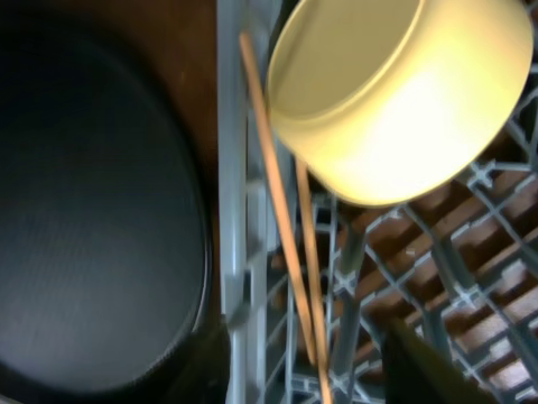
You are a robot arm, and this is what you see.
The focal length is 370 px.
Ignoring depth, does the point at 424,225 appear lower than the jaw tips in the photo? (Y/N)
N
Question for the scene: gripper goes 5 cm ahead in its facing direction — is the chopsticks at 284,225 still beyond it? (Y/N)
Y
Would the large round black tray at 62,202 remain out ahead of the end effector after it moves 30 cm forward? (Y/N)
N
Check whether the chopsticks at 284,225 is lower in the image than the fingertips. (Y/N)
N
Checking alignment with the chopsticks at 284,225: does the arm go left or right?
Left
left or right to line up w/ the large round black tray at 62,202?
Left
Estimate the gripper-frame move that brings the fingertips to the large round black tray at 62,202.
Left: 21.2 cm; down: 6.1 cm; forward: 21.2 cm
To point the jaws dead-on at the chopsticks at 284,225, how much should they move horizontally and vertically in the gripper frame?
Left: 1.2 cm; down: 2.7 cm
